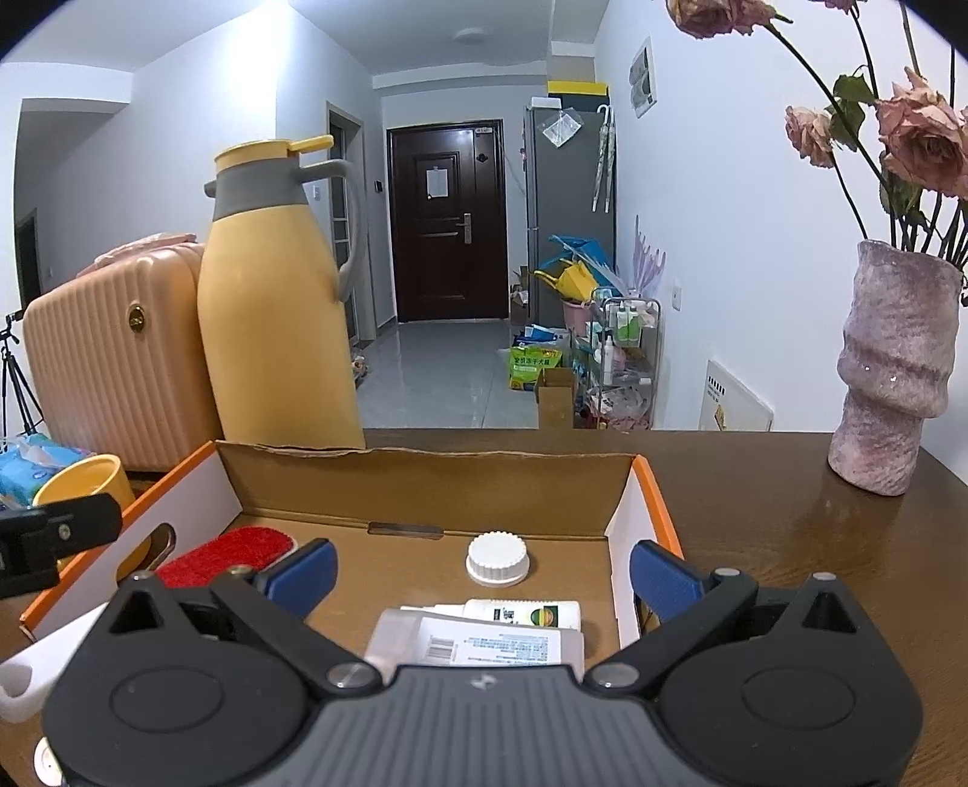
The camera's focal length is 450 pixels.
Operator: Of the white tube and the cardboard box, which one is farther from the camera?
Options: the white tube | the cardboard box
Robot: the cardboard box
Operator: How wide is the ribbed white cap from the gripper's point of view?
Options: 4.0 cm | 1.9 cm | 2.7 cm | 1.3 cm
Robot: 4.0 cm
Operator: The ribbed white cap — depth?
Options: 39.2 cm | 55.8 cm | 27.6 cm | 79.4 cm
Robot: 27.6 cm
Operator: Between the white tube at (524, 613) and the cardboard box at (424, 485), what's the distance?
Options: 4.5 cm | 7.2 cm | 2.8 cm | 11.5 cm
Robot: 11.5 cm
